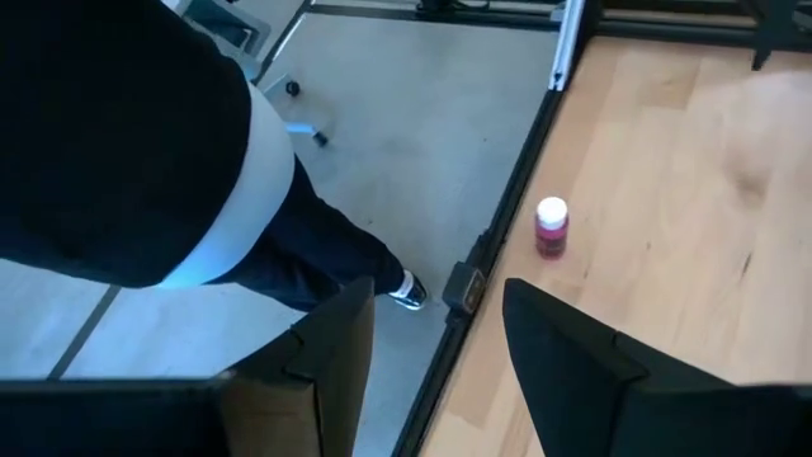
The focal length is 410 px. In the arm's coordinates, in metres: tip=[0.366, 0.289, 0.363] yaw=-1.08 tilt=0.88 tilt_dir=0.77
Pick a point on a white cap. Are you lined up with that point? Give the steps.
White cap: at (551, 210)
Spot straight below the gripper: (528, 402)
Offset right in the image ≈ 0.049 m
Offset up in the image ≈ 0.164 m
Image right, in the arm's axes = (cos(yaw), sin(yaw)) = (cos(-1.08), sin(-1.08)) = (0.471, -0.882)
Image up, in the arm's axes = (-sin(yaw), cos(yaw)) = (0.882, 0.471)
Move = offset right · image right + offset up · image up = 0.049 · (0.471, -0.882) + 0.164 · (0.882, 0.471) = (0.168, 0.034) m
New position = tip + move = (0.366, 0.289) + (0.168, 0.034) = (0.534, 0.323) m
Distance to move = √(0.168² + 0.034²) = 0.171 m
Lined up (within 0.02 m)? 0.171 ≥ 0.02, so no
